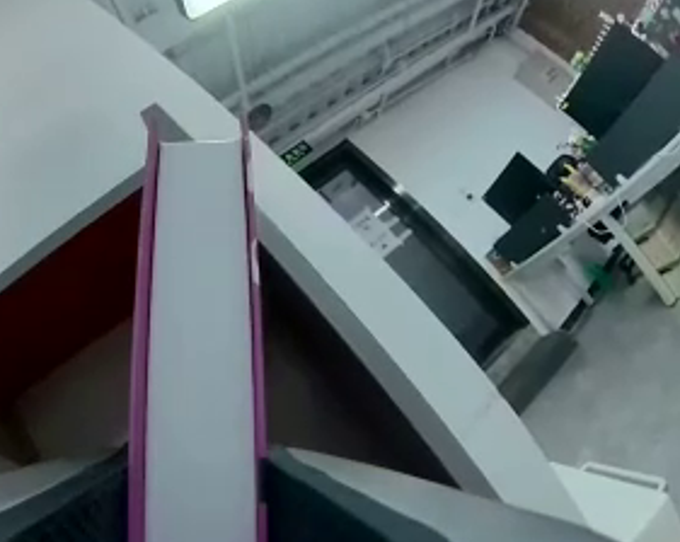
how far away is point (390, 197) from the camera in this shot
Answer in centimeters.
358.1
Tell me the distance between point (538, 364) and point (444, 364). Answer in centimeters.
304.7
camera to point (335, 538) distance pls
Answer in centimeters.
7.0
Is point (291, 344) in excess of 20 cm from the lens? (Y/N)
Y
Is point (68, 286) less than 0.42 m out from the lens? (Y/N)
Y
